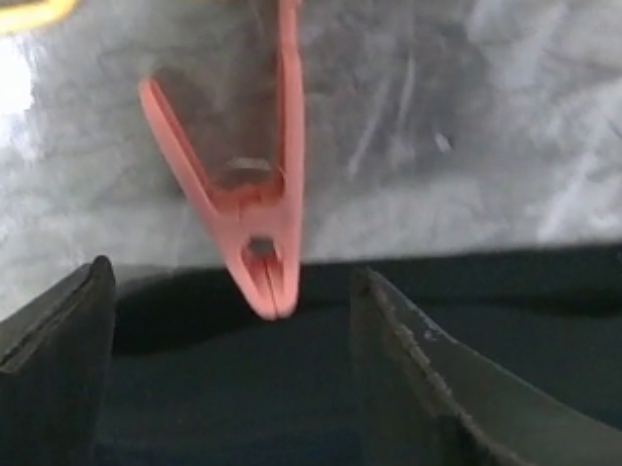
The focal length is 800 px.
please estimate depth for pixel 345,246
19.1 cm.

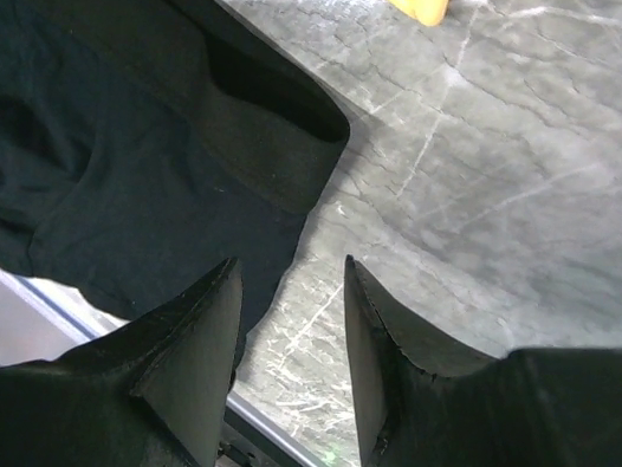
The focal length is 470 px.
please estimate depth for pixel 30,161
22.8 cm.

